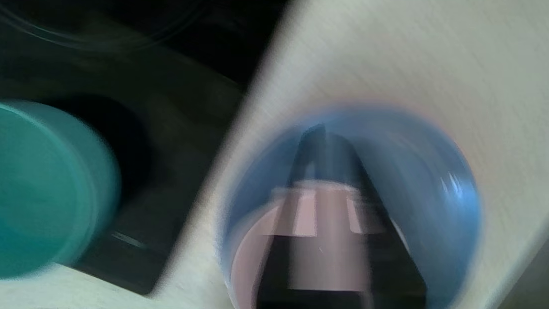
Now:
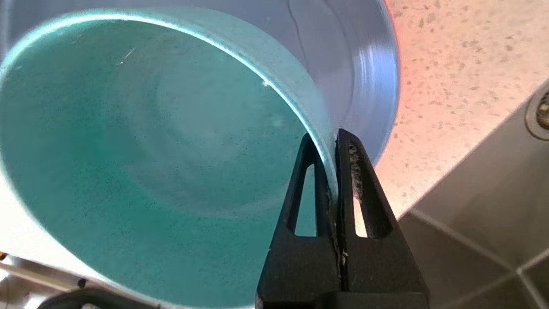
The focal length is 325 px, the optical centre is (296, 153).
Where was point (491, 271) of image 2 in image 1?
out of view
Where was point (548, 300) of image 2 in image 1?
out of view
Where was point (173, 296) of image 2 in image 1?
out of view
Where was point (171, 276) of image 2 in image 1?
out of view
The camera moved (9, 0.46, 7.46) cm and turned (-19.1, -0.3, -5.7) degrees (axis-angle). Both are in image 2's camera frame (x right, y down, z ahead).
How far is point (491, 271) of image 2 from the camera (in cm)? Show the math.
In image 1: out of view, so can't triangulate
Estimated depth ≈ 64.5 cm
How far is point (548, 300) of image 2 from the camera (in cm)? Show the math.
In image 1: out of view, so can't triangulate
Estimated depth ≈ 57.4 cm
